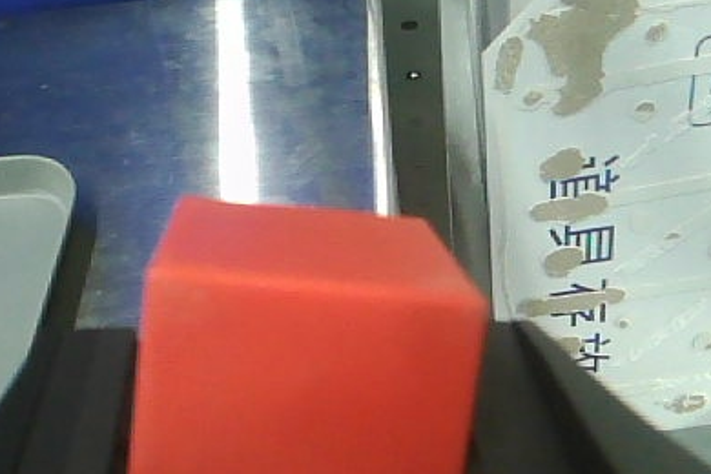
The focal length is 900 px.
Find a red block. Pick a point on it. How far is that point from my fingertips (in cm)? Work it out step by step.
Where the fingertips would meet: at (281, 360), depth ≈ 12.0 cm
Red block: at (310, 345), depth ≈ 9.3 cm
Forward = object depth - fingertip depth = 9.3 - 12.0 = -2.7 cm
Right of the fingertips ≈ 0.3 cm
Down from the fingertips ≈ -0.8 cm
Distance = √(forward² + right² + down²) = √((-2.7)² + 0.3² + (-0.8)²) = 2.8 cm
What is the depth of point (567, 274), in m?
0.968
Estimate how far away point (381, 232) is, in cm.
12.0
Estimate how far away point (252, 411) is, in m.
0.094
